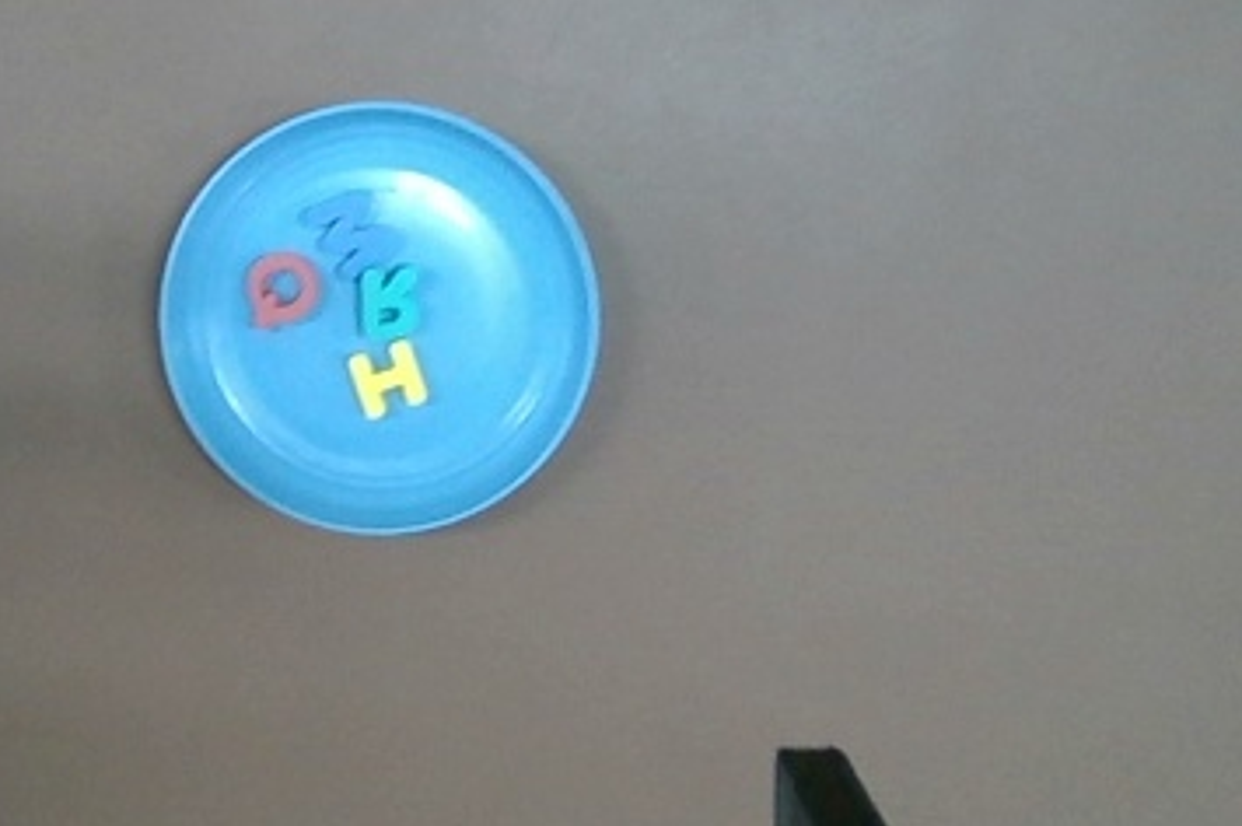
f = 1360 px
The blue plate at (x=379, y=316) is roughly 197 millimetres across.
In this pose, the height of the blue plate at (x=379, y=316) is 17 millimetres.
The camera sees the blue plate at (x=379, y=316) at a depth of 629 millimetres.
